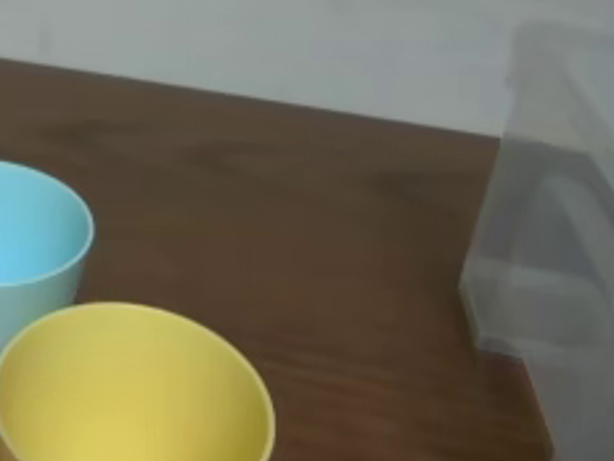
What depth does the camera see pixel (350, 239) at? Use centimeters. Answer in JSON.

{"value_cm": 48.7}

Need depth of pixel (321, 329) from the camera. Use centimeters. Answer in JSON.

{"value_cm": 41.4}

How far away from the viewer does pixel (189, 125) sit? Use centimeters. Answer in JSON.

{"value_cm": 55.4}

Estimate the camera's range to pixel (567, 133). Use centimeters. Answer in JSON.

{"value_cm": 34.9}

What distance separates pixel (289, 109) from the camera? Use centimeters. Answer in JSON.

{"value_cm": 61.1}

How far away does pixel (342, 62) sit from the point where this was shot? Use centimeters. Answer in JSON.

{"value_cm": 60.8}

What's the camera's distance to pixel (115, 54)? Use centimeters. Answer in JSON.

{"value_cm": 58.2}

